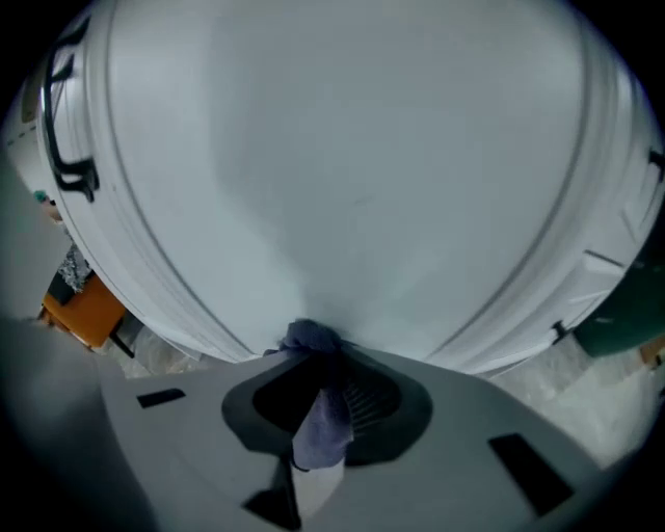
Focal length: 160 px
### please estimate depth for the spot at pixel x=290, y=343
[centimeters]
I'd say 10.8 cm.

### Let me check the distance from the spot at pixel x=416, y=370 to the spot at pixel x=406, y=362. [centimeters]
Close to 1.1 cm.

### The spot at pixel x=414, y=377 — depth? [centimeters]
It's about 6.1 cm away.

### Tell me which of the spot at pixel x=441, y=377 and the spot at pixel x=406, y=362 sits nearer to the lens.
That's the spot at pixel x=441, y=377.

